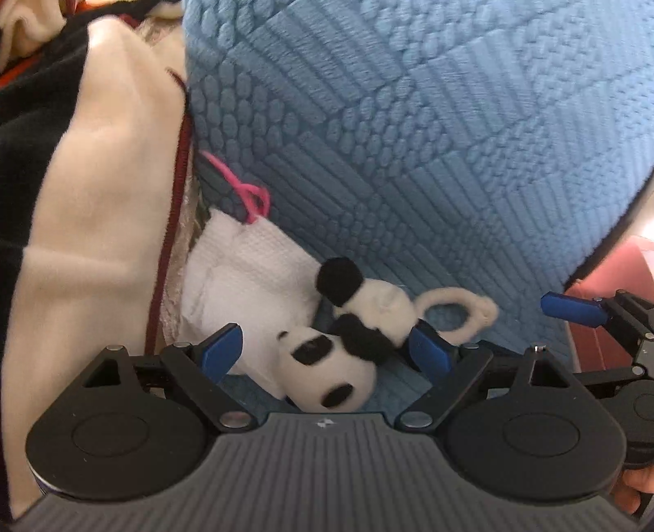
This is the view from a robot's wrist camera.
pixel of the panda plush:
(x=348, y=348)
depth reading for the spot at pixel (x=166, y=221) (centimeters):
13.4
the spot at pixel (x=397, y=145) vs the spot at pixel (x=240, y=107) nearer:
spot at pixel (x=240, y=107)
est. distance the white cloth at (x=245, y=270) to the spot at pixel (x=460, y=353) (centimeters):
13.3
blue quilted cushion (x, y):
(x=429, y=143)
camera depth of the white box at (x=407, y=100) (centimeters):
No white box in this image.
